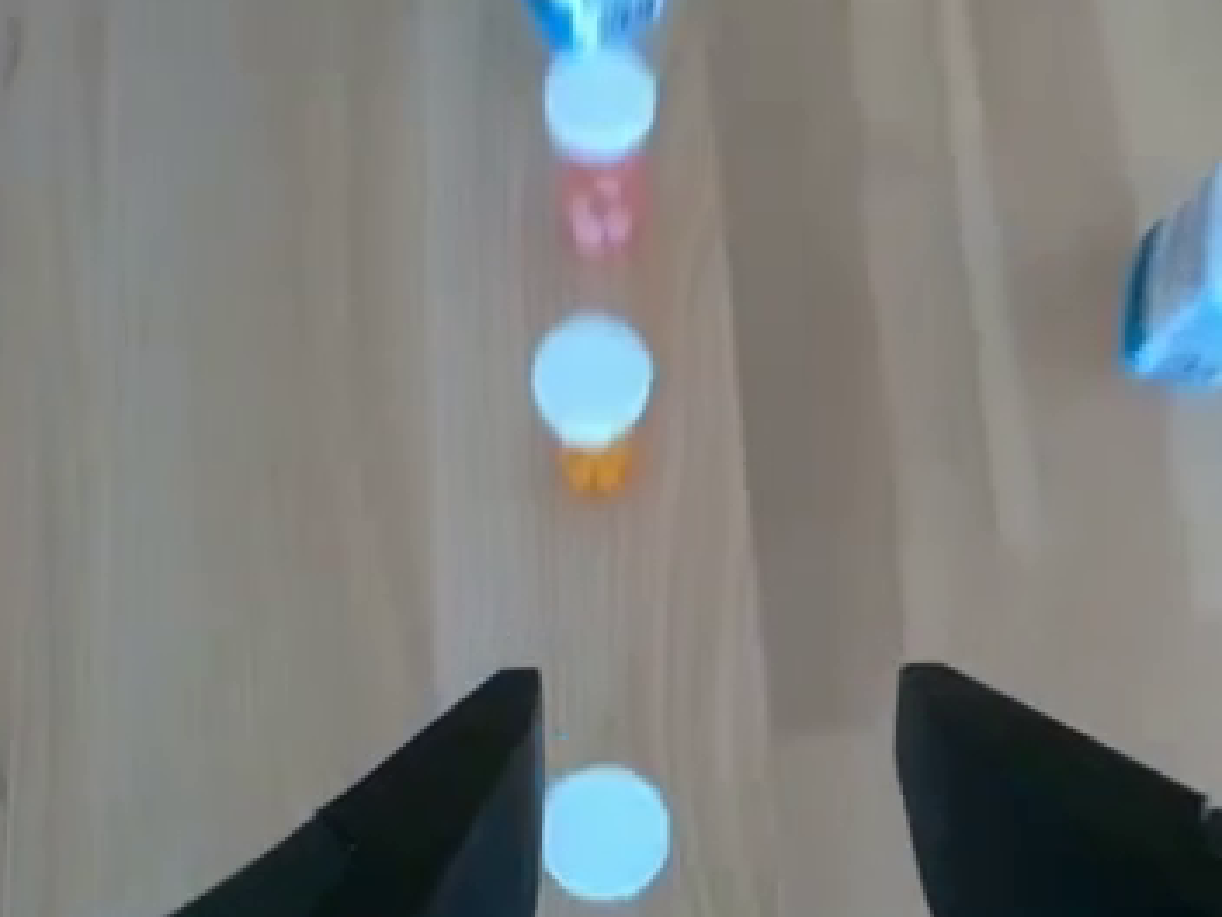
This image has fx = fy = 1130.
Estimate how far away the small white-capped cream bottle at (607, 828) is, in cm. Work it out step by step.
Physical size ≈ 2.8 cm
Edges: (607, 762), (607, 901)
Size in the image = 901 - 762 = 139 px
Depth = focal length * physical size / size in the image = 1130 * 2.8 / 139 = 22.8 cm
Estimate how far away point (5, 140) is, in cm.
37.9
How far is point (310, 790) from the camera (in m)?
0.291
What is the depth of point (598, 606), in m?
0.302
